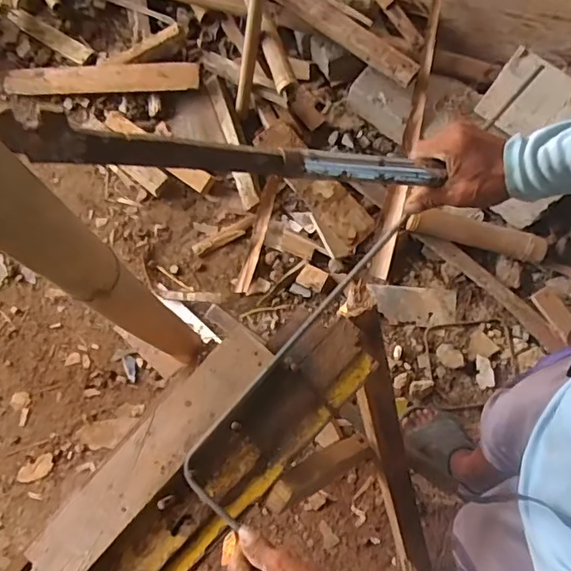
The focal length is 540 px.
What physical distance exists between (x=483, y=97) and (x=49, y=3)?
1.307 meters

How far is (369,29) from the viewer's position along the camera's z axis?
1.399 m

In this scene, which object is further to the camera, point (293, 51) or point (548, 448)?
point (293, 51)

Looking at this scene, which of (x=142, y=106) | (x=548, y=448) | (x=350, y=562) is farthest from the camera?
(x=142, y=106)

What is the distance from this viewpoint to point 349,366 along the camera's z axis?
1.971 ft

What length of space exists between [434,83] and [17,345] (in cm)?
130.2

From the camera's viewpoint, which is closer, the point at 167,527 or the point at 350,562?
the point at 167,527

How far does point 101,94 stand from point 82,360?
2.472 ft

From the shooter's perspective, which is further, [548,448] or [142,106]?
[142,106]

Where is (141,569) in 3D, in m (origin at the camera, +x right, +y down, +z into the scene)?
(-0.149, 0.294, 0.551)

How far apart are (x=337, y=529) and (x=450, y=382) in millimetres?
452

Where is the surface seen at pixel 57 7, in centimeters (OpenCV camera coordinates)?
(-69.6, -84.6, 168.7)

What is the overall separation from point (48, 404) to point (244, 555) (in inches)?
42.07

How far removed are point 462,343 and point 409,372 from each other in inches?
6.04

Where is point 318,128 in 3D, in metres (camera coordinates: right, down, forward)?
(0.092, -0.438, 1.534)

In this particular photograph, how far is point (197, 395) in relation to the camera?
1.886 feet

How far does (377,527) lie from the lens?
4.176 feet

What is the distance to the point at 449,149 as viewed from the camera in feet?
1.706

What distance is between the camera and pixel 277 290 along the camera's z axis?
1423mm

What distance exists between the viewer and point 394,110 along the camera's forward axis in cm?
139.9

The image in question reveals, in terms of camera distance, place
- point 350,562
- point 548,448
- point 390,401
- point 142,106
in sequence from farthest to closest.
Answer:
point 142,106 > point 350,562 > point 390,401 > point 548,448

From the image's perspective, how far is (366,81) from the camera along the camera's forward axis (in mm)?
1425

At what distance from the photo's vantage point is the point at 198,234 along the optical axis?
4.833 feet
